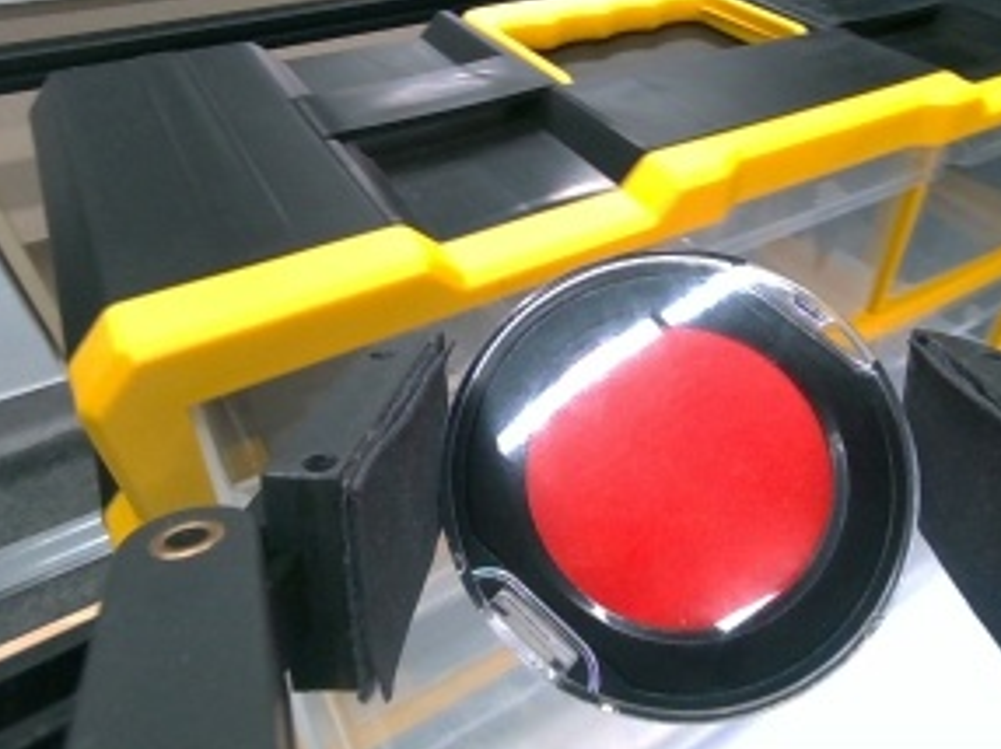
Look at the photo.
The range from the camera to the red disc is 8.1 centimeters.
The red disc is approximately 3.3 centimeters in width.
